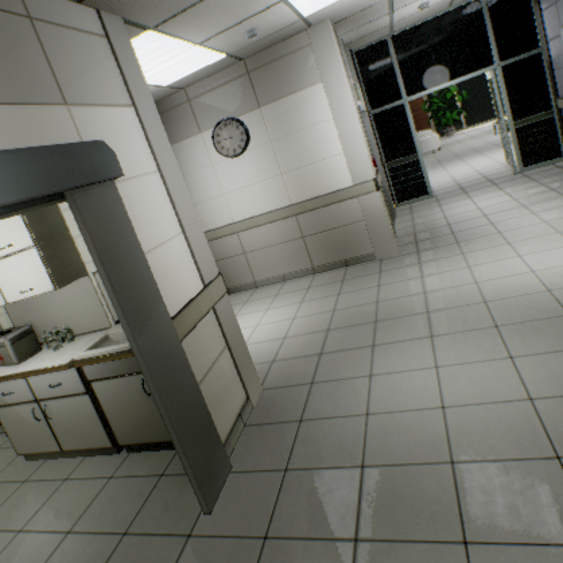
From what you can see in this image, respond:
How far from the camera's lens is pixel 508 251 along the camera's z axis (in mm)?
5220

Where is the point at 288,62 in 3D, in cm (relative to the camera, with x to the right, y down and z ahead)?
(8, -299, 576)

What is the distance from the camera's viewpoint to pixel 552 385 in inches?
116

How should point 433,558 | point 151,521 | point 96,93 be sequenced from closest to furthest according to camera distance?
point 433,558, point 96,93, point 151,521

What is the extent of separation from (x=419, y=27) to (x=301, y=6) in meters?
4.65

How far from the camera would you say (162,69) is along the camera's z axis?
479cm

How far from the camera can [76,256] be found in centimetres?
363

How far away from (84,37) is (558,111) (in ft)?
27.2

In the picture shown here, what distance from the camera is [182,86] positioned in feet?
19.7

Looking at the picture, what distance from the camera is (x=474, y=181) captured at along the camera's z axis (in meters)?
9.30

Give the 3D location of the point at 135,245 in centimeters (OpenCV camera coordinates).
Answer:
(-91, -22, 257)

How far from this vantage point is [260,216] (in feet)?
21.6

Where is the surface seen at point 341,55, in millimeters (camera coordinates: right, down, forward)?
(858, -3335, 6302)

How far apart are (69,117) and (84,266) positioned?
1.66 m

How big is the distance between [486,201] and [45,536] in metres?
7.48

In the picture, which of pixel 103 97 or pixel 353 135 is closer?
pixel 103 97

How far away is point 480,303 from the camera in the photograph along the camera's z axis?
4.25 metres

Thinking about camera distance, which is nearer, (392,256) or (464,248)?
(464,248)

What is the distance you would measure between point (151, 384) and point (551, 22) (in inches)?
332

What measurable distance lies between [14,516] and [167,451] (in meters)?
1.28

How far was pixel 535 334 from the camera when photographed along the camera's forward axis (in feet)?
11.6

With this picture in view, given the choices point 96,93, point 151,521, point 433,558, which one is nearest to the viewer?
point 433,558

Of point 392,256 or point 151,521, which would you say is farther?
point 392,256
